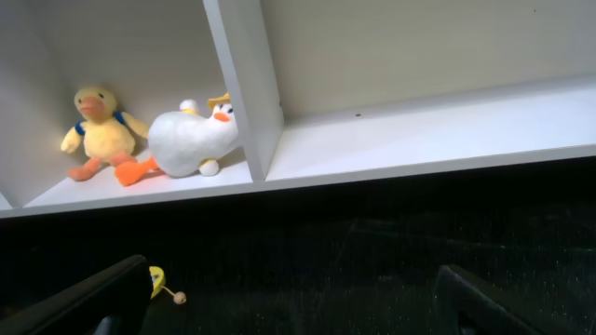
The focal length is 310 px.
the surface at (302, 293) z-depth - 296mm
the surface at (570, 61) z-depth - 434mm
the surface at (441, 253) z-depth - 305mm
the surface at (494, 74) z-depth - 448mm
the surface at (182, 192) z-depth - 339mm
the surface at (197, 251) z-depth - 380mm
range the surface at (494, 74) to the surface at (578, 291) - 321mm
the surface at (578, 291) distance to camera - 246mm
